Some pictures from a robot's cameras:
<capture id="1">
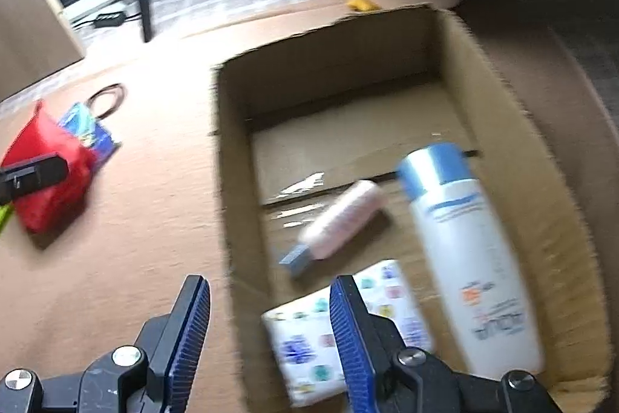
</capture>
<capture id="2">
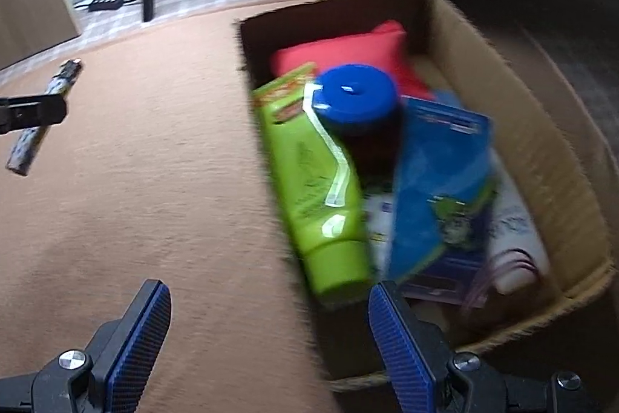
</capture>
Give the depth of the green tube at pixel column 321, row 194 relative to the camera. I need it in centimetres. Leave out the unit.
18.4
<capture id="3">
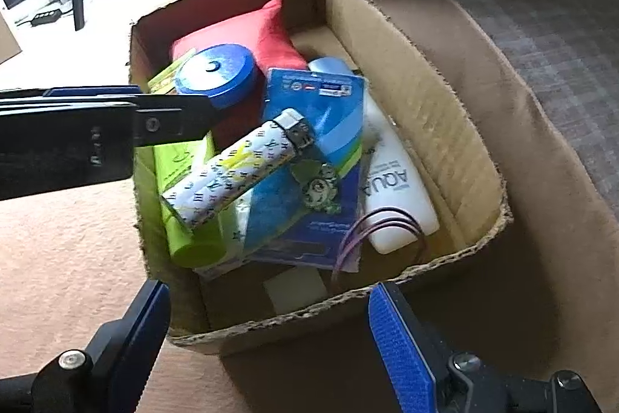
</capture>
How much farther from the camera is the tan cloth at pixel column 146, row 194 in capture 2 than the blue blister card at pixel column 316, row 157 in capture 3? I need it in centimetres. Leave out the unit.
7.9
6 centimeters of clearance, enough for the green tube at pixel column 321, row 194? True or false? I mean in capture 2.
true
